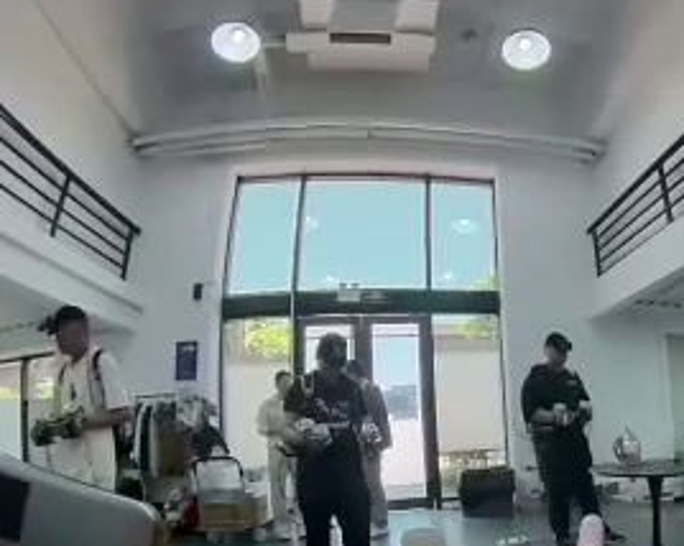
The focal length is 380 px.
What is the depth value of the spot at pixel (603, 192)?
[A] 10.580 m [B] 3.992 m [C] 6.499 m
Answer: [B]
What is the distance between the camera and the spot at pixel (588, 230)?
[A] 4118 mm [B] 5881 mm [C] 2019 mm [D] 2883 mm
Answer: [A]
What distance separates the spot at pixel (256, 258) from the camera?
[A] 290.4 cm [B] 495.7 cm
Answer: [B]
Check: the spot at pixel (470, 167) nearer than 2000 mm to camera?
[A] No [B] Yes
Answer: [A]
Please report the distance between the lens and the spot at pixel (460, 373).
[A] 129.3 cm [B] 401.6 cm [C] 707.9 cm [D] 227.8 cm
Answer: [B]
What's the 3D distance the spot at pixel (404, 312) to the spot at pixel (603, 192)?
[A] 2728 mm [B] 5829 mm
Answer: [A]
